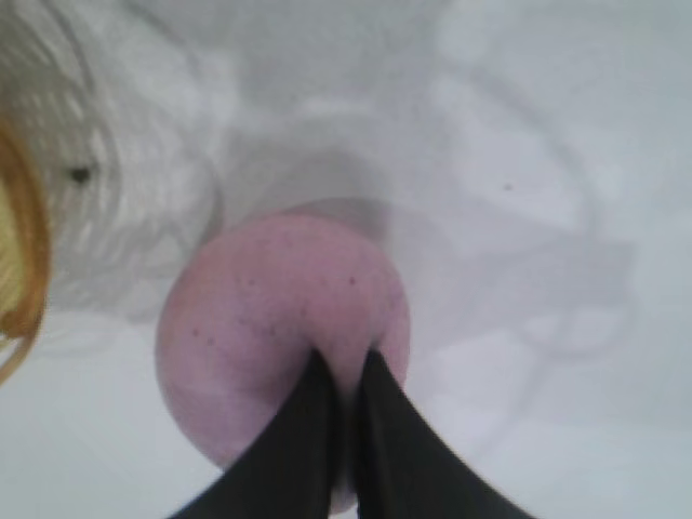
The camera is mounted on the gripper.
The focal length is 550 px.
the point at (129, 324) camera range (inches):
6.6
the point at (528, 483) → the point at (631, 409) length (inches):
1.7
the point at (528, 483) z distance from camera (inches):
7.6
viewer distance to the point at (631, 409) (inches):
7.1
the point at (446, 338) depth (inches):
6.6
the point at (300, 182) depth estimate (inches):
5.8
